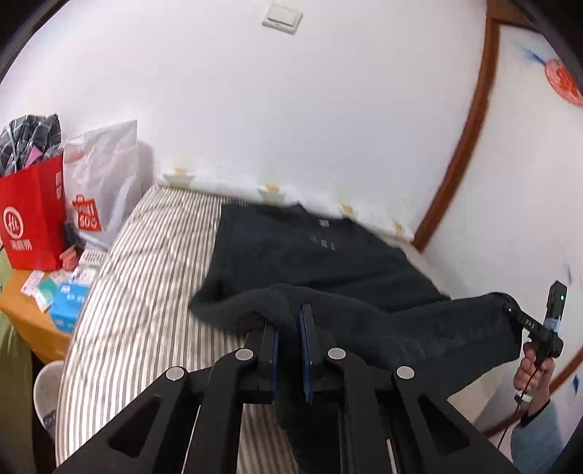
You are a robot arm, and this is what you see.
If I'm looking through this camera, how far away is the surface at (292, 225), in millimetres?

503 millimetres

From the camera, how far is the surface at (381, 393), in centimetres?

6.2 centimetres

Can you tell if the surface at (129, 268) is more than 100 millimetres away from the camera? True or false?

True

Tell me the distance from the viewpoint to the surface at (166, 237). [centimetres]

35.3 centimetres

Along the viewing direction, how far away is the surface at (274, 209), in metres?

0.527 metres

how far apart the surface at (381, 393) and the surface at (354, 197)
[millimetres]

703 millimetres

